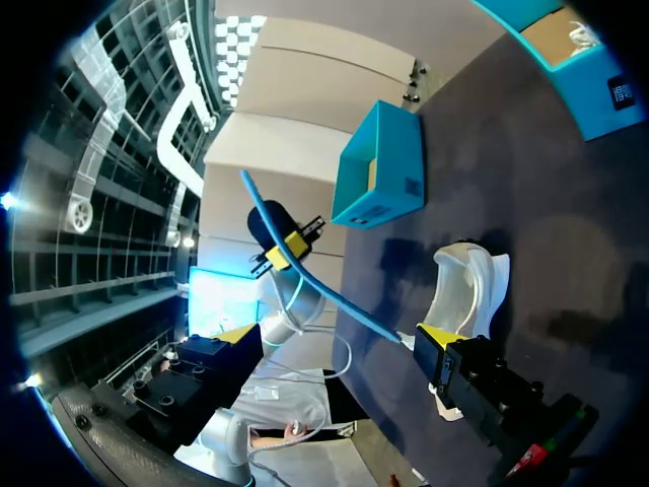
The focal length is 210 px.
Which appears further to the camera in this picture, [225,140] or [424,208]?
[225,140]

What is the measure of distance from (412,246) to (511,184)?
301 millimetres

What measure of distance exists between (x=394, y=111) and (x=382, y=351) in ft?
2.252

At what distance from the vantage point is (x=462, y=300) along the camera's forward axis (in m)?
0.299

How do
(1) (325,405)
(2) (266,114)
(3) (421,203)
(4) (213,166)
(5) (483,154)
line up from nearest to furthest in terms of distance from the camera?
(5) (483,154) < (3) (421,203) < (1) (325,405) < (4) (213,166) < (2) (266,114)

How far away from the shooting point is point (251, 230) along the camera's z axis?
0.320 metres

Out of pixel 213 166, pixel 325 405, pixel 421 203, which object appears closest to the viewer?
pixel 421 203

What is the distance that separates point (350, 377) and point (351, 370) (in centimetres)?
3.3

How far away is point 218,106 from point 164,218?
3.478 m

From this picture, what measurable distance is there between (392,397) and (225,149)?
6.594 feet

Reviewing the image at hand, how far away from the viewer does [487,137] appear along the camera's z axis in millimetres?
293

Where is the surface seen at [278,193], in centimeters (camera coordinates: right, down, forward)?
(-51.4, -48.2, 173.6)

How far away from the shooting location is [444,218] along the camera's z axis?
414 mm

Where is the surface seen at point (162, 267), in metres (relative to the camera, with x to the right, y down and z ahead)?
(-5.149, 0.518, 4.684)

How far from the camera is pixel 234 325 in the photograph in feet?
5.259

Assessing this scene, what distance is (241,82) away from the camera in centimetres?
151.6

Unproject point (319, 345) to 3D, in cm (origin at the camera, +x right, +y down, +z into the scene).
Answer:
(-18.2, 94.2, 195.0)

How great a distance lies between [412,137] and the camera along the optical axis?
49.9cm

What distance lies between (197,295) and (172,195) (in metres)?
4.648

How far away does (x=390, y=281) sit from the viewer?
59.2 cm

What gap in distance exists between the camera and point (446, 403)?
0.065m

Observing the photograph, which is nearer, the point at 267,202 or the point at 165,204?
the point at 267,202

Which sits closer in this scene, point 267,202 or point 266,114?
point 267,202
